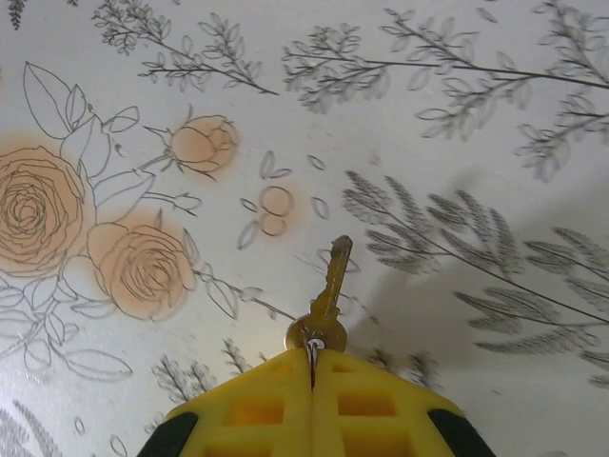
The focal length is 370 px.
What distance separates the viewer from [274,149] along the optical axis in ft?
0.33

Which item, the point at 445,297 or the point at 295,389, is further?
the point at 445,297

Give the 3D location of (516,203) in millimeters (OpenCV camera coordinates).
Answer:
(54, -6, 95)

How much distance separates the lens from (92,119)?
107mm

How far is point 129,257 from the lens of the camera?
0.10 metres

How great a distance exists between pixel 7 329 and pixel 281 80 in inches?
4.25

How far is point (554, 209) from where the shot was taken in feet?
0.31

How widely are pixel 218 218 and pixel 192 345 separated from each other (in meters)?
0.04

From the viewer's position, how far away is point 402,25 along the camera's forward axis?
0.323 ft

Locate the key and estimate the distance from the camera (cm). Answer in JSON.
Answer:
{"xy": [328, 287], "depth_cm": 9.9}

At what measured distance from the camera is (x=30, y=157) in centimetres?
10.9

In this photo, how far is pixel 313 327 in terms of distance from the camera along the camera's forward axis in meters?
0.10

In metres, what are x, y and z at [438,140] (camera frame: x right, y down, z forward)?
(0.034, -0.023, 0.097)

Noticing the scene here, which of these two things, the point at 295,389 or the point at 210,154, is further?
the point at 210,154

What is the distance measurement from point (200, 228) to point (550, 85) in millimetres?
100

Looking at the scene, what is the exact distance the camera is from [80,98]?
4.24 inches
